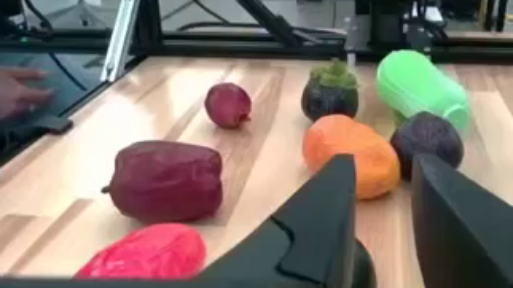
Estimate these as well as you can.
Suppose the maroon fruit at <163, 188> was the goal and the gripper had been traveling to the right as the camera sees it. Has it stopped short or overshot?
Overshot
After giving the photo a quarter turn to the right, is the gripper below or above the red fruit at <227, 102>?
Below
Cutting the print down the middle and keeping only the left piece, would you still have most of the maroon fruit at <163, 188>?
Yes
